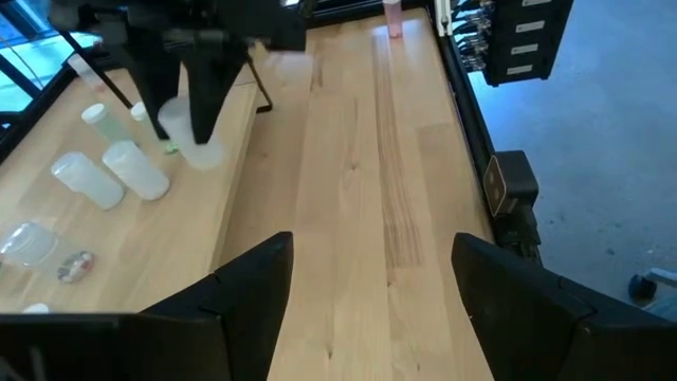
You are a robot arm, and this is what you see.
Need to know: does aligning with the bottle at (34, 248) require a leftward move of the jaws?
yes

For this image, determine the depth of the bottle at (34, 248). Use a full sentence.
In this image, the depth of the bottle at (34, 248) is roughly 283 mm.

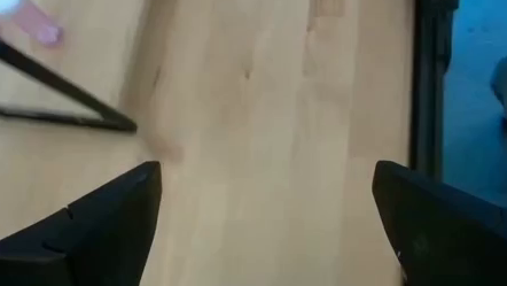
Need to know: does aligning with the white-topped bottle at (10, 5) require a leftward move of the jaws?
yes

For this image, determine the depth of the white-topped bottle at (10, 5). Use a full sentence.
In this image, the depth of the white-topped bottle at (10, 5) is roughly 281 mm.

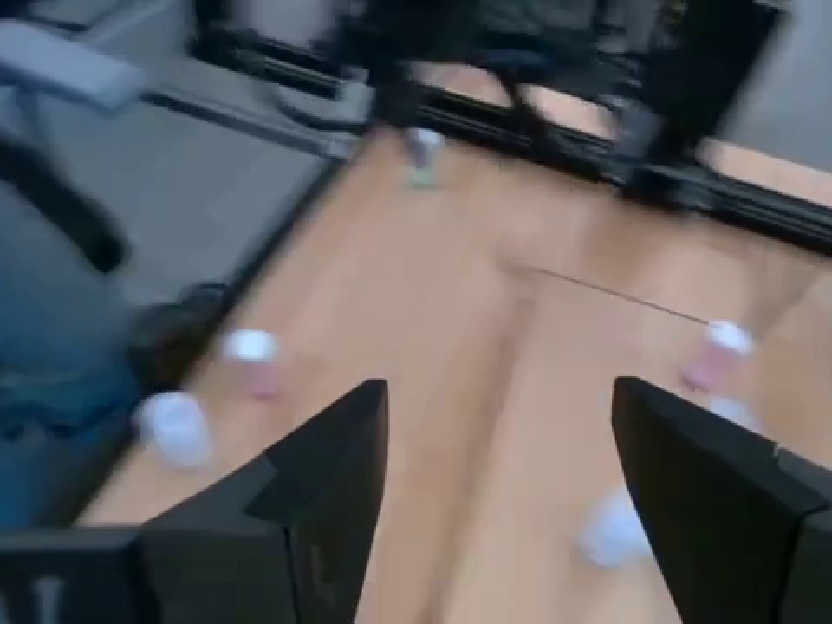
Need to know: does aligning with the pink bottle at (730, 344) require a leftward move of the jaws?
no

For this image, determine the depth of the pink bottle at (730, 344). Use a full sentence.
In this image, the depth of the pink bottle at (730, 344) is roughly 420 mm.

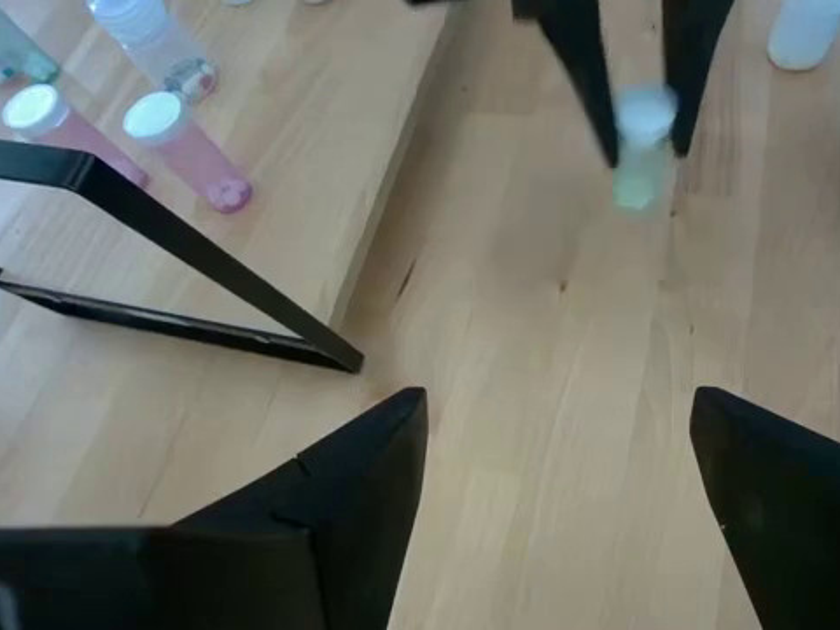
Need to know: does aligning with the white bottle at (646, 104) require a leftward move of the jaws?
no

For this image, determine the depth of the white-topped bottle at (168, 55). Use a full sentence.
In this image, the depth of the white-topped bottle at (168, 55) is roughly 318 mm.

